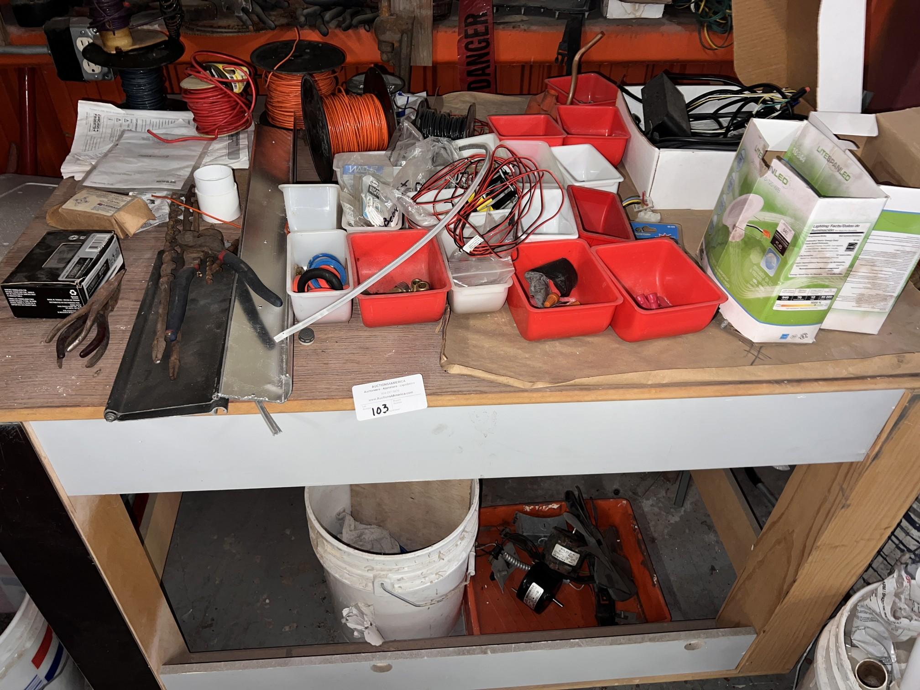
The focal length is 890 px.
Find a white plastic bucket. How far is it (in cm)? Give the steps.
Location: (394, 577)
Edges: (311, 536), (462, 599)
Size in the image = √((462 − 311)² + (599 − 536)²) = 164 px
Physical size ≈ 26.1 cm
Depth = focal length × physical size / size in the image = 890 × 26.1 / 164 = 141.6 cm
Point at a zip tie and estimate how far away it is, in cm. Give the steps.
Location: (394, 261)
Edges: (275, 340), (490, 165)
Size in the image = √((490 − 275)² + (340 − 165)²) = 277 px
Physical size ≈ 35.7 cm
Depth = focal length × physical size / size in the image = 890 × 35.7 / 277 = 114.7 cm
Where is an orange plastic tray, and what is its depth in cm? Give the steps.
Location: (574, 602)
Edges: (467, 591), (650, 563)
Size in the image = √((650 − 467)² + (591 − 563)²) = 185 px
Physical size ≈ 33.9 cm
Depth = focal length × physical size / size in the image = 890 × 33.9 / 185 = 163.1 cm
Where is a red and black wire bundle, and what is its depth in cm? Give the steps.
Location: (491, 193)
Edges: (414, 201), (561, 201)
Size in the image = 561 − 414 = 147 px
Physical size ≈ 21.7 cm
Depth = focal length × physical size / size in the image = 890 × 21.7 / 147 = 131.4 cm
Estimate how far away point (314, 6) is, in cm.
207.0
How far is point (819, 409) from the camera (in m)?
1.179
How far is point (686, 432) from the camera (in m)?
1.196
